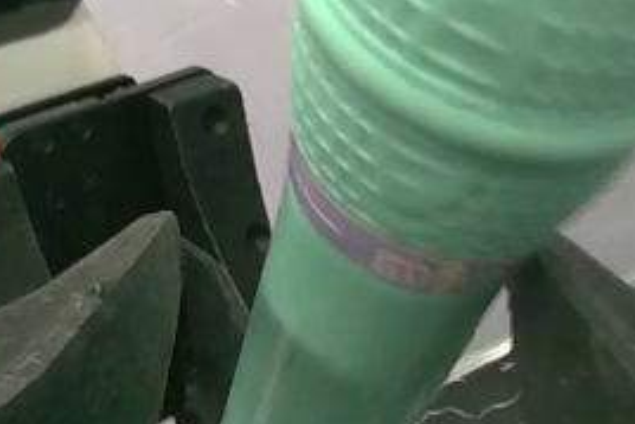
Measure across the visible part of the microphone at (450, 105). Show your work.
Actual span ≈ 3.6 cm
Edge pixels: (294, 31), (607, 179)
Apparent span = √((607 − 294)² + (179 − 31)²) = 346 px
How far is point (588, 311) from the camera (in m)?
0.102
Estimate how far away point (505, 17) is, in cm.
8.0
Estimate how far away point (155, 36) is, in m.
0.600
